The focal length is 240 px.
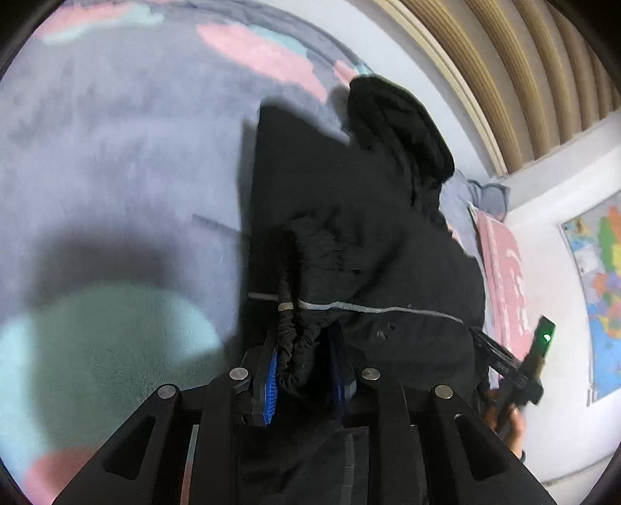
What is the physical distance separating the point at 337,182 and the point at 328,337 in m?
0.12

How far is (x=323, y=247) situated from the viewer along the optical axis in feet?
0.45

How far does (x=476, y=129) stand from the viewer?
2.171 feet

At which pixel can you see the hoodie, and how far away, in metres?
(369,241), 0.162 metres

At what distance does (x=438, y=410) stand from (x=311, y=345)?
0.207 feet

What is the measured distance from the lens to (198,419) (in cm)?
6.0

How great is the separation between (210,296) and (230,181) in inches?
3.24

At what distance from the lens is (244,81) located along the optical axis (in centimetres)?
19.9

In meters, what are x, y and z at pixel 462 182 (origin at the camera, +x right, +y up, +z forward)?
(0.654, 0.348, 0.818)

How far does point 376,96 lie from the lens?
0.966ft

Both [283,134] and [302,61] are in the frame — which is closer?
[283,134]

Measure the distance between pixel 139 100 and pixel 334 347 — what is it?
8.36 inches

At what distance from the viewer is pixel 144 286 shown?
9.6 centimetres

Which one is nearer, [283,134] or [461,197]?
[283,134]

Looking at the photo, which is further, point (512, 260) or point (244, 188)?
point (512, 260)

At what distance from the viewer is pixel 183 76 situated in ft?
0.48

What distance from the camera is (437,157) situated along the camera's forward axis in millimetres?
401

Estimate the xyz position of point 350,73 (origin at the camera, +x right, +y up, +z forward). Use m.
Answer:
(0.107, 0.483, 0.455)
